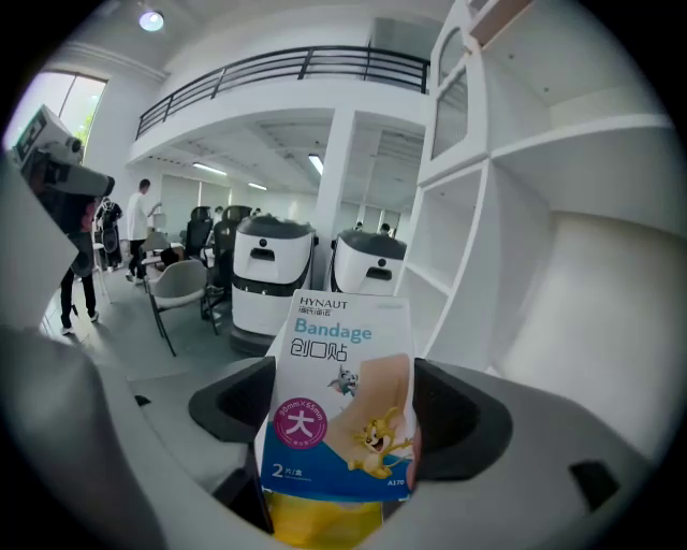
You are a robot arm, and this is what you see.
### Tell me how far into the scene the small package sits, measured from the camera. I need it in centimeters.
Approximately 8.8 cm

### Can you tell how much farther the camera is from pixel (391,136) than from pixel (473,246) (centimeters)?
Approximately 164.9 cm

